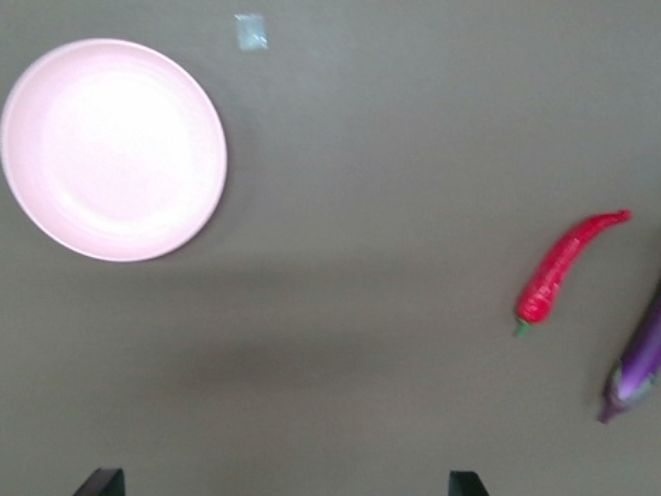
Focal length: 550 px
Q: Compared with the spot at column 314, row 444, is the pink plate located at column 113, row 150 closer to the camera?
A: Yes
